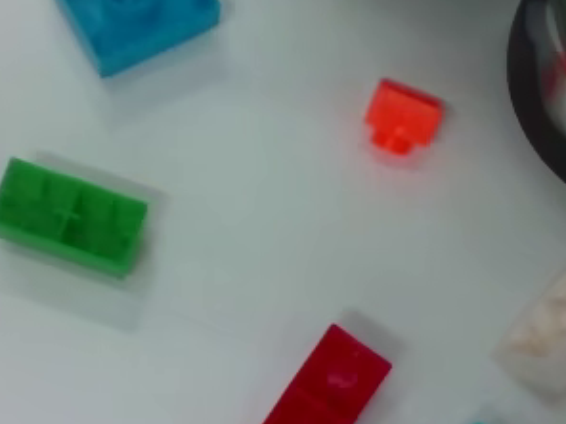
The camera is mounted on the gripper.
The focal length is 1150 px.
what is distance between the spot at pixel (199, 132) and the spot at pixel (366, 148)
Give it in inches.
1.5 inches

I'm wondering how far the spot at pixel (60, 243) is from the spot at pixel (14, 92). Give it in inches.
1.7 inches

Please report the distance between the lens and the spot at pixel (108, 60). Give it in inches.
10.3 inches

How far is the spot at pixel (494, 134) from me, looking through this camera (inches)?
10.8 inches

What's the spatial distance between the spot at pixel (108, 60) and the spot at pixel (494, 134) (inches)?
3.6 inches

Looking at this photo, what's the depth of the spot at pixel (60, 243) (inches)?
9.6 inches

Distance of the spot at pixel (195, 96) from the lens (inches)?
10.7 inches

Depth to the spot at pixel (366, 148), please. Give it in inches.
10.7 inches

